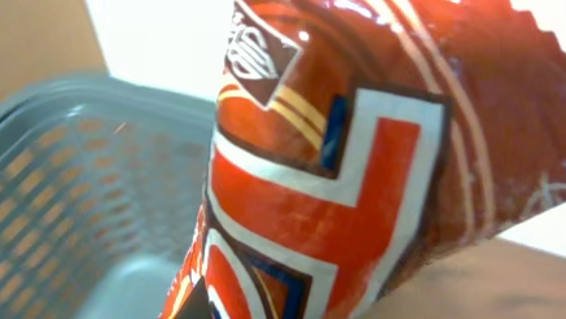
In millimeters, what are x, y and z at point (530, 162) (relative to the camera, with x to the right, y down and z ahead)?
(41, 0, 75)

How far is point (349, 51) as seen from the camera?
6.4cm

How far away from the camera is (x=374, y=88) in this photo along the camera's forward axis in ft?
0.21

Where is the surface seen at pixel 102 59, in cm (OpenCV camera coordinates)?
(-24.4, -13.6, 54.3)

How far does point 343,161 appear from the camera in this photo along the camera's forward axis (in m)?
0.07

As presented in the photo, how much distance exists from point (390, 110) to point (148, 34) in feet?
1.72

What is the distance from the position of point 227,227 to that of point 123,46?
561 mm

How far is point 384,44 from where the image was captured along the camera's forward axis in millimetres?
65

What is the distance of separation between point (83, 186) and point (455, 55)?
398mm

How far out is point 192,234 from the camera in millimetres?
441

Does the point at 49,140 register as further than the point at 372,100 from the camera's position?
Yes

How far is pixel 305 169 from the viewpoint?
0.212ft

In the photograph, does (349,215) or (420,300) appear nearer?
(349,215)

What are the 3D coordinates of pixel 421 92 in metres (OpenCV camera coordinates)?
(0.021, -0.010, 0.066)

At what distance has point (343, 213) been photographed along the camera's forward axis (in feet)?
0.22

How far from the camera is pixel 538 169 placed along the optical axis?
7.6cm

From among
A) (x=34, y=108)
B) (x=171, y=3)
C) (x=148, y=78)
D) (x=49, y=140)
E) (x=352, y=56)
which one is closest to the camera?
(x=352, y=56)

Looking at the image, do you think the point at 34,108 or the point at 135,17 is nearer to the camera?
the point at 34,108

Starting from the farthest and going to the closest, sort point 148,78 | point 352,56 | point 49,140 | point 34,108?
1. point 148,78
2. point 49,140
3. point 34,108
4. point 352,56

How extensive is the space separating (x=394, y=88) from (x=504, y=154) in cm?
2.3

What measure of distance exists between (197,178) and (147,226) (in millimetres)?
131

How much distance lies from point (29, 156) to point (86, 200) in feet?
0.31

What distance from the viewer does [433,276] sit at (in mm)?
532
